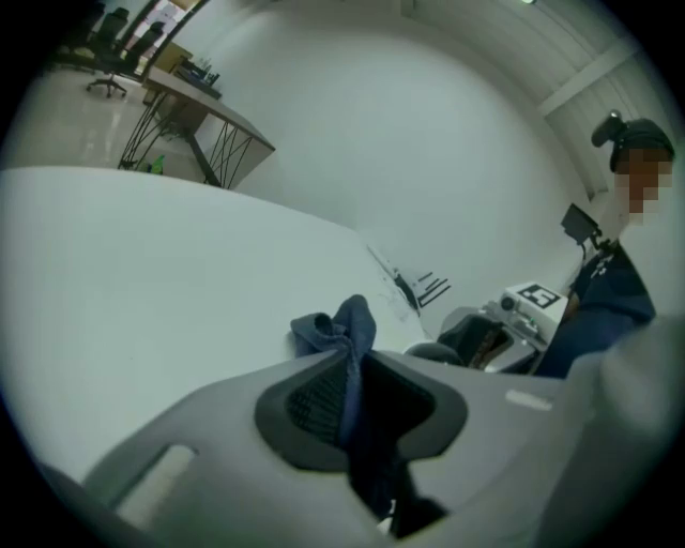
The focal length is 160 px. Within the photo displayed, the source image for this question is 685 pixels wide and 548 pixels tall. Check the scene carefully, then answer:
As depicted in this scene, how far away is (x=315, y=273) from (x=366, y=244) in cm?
73.0

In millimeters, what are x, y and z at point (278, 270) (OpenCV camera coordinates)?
(-87, 0, 188)

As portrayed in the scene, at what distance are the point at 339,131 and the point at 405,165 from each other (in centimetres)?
51.7

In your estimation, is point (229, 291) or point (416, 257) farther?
point (416, 257)

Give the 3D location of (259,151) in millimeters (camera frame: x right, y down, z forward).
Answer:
(-730, -969, 1031)

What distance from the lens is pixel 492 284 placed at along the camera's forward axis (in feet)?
2.915

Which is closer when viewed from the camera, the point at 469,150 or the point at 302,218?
the point at 302,218

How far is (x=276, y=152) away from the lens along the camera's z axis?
1019 millimetres

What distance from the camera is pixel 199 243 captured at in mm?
116

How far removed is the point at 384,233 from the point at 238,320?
979mm

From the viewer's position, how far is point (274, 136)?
39.10 inches

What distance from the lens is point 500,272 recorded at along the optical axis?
0.865m

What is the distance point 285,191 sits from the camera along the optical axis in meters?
1.070

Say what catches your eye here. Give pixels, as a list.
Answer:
- dark blue cloth (337,324)

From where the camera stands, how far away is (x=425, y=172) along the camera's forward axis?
0.871 metres

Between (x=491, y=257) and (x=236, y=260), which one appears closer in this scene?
(x=236, y=260)

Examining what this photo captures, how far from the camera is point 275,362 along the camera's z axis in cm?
11.2

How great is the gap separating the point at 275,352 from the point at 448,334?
166mm
